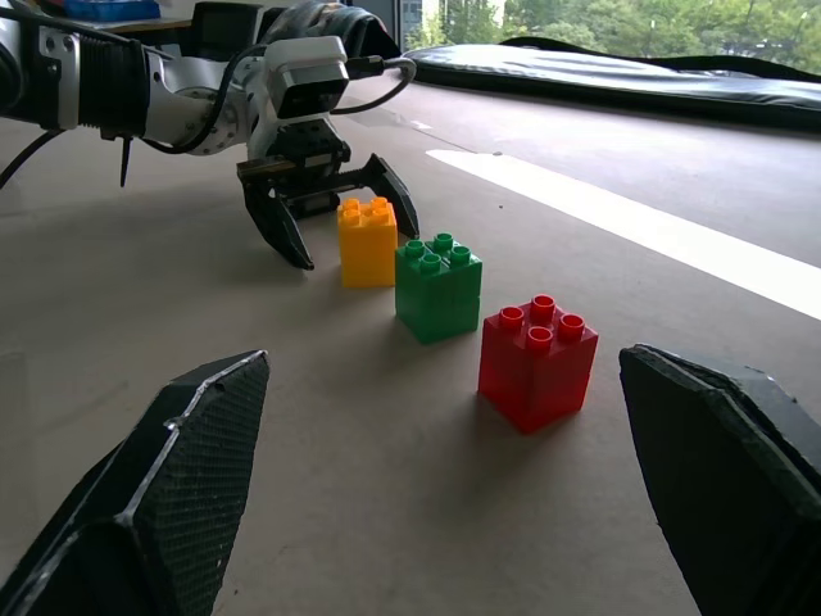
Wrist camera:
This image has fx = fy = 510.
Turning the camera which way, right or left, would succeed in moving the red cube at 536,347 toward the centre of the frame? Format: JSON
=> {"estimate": "right"}
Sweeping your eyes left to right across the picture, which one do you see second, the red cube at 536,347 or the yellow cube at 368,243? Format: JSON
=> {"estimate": "the red cube"}
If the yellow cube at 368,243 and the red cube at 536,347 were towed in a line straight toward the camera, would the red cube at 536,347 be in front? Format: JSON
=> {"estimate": "yes"}
